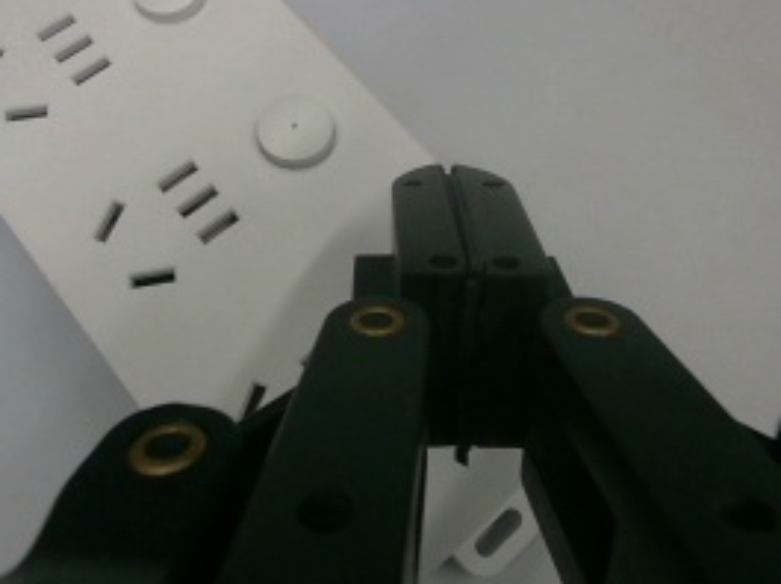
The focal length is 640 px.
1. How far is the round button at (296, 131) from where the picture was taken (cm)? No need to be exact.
12 centimeters.
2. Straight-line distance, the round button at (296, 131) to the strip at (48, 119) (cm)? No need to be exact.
5 centimeters.
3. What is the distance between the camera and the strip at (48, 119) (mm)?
118 millimeters.
